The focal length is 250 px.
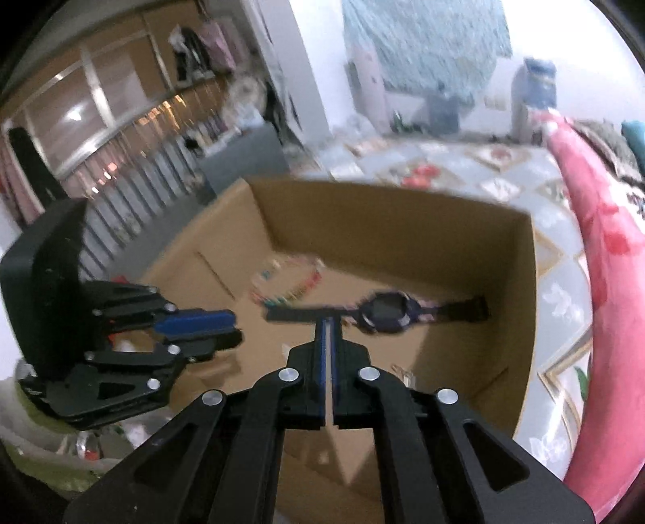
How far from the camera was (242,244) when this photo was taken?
283 millimetres

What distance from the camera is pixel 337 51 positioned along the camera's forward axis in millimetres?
1423

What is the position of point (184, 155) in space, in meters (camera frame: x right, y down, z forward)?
(-1.471, -1.105, 2.013)

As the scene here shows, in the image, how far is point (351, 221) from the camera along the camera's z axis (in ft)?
0.712

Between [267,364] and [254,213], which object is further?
[254,213]

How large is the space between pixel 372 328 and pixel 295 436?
0.378 feet

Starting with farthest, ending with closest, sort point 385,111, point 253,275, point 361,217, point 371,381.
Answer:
point 385,111
point 253,275
point 361,217
point 371,381

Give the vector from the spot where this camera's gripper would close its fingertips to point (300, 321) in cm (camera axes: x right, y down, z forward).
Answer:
(-3.1, 2.0, 11.1)

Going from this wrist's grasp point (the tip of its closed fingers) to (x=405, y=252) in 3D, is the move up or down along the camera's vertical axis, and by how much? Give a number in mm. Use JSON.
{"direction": "up", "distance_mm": 47}

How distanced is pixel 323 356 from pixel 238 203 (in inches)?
8.81

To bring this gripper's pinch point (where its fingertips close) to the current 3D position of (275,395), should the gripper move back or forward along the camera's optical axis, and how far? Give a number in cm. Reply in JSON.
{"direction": "back", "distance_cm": 6.1}

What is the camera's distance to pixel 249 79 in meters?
1.526

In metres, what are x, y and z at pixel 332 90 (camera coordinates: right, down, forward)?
(0.019, -1.333, 1.562)

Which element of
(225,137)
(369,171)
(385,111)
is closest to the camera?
(369,171)

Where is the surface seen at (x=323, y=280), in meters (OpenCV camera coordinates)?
(-0.008, 0.017, 0.269)

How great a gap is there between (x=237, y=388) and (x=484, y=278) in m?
0.245

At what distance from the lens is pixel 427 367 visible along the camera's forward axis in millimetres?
175

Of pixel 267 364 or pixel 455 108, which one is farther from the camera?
pixel 455 108

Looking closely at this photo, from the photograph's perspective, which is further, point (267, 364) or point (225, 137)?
point (225, 137)

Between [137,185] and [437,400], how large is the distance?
259.1cm

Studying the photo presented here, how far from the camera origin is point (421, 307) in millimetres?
211

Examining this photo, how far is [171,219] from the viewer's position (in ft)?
5.894

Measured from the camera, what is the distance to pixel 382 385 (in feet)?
0.241

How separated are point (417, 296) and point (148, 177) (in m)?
2.542

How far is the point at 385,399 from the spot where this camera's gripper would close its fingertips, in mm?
64

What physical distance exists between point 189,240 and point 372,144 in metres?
0.464

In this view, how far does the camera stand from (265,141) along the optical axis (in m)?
1.475
